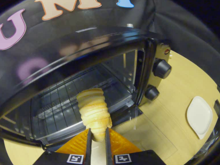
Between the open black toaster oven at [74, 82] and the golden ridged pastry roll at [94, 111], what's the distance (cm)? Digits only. 17.8
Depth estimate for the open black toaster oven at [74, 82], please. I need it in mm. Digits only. 291
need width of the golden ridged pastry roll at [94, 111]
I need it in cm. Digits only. 4.6
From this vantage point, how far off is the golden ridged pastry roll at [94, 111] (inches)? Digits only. 5.8
